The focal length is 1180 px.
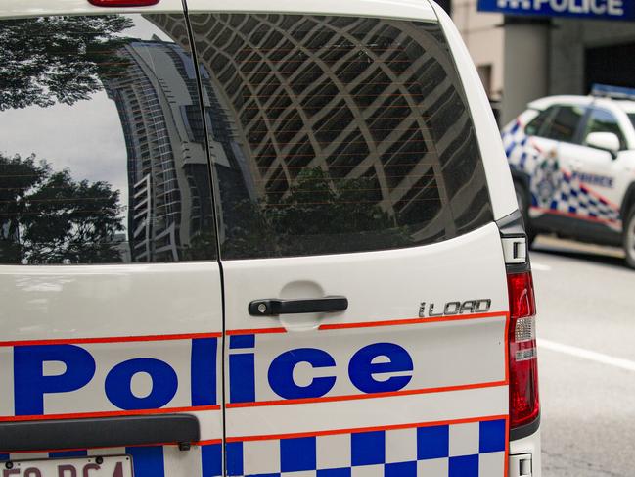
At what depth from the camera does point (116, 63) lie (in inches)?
109

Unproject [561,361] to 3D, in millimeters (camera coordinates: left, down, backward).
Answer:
(-1571, 795, -7602)

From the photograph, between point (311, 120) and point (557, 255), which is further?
point (557, 255)

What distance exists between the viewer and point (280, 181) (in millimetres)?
2740

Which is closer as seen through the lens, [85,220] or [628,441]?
[85,220]

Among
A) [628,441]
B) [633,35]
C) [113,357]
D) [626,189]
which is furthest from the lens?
[633,35]

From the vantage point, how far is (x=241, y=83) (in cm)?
279

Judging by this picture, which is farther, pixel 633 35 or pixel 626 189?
pixel 633 35

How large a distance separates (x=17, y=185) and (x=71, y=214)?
0.46 feet

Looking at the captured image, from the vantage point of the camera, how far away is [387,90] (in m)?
2.88

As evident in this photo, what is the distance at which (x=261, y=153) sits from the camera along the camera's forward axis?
2.75m

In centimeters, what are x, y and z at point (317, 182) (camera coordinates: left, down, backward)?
(0, -13, -276)

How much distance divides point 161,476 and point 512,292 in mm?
951

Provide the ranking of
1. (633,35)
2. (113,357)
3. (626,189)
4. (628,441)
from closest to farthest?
(113,357), (628,441), (626,189), (633,35)

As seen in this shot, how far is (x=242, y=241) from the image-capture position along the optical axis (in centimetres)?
270

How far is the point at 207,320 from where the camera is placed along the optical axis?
265cm

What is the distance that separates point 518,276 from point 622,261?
35.5 feet

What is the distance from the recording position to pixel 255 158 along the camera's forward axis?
2.74 m

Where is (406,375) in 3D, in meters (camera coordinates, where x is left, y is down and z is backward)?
(-0.21, 0.32, -2.79)

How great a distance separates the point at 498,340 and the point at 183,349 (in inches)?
30.4

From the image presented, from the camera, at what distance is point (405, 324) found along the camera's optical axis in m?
2.77

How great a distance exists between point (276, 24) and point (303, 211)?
18.9 inches

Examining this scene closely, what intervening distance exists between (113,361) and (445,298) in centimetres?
79
